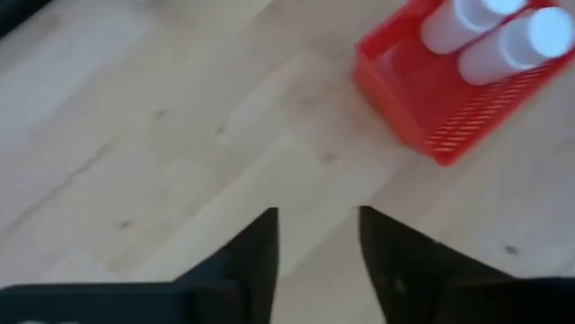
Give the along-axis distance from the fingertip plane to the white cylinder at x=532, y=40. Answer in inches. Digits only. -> 5.0
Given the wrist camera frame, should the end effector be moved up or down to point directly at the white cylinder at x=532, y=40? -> up
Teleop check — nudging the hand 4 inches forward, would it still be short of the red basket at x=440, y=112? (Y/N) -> Y
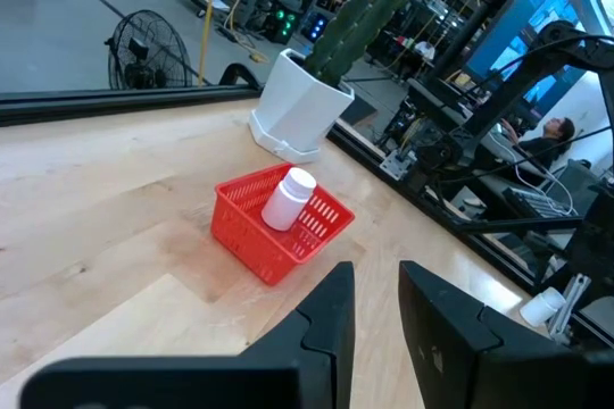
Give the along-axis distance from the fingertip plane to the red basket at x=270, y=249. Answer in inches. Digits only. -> 8.7
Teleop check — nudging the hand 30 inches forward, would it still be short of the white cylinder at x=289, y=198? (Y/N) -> N
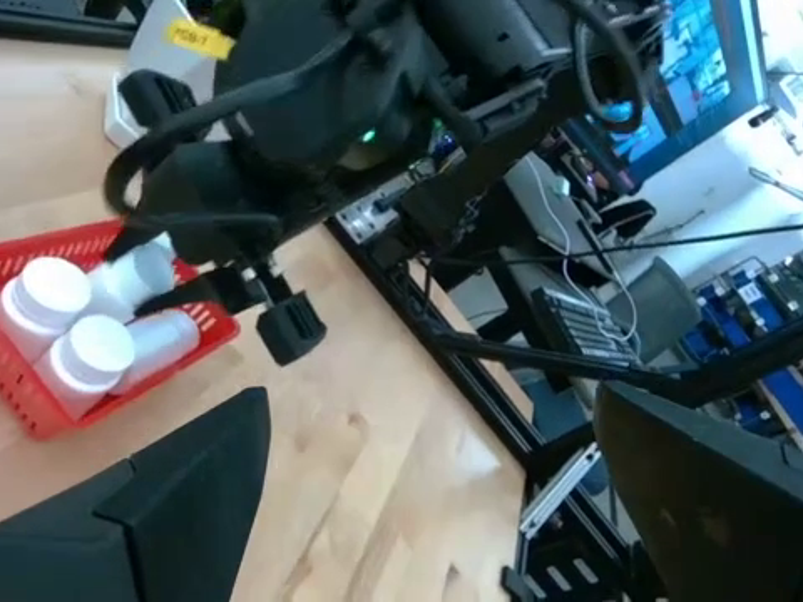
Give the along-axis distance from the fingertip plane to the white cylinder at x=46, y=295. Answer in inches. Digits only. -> 6.9
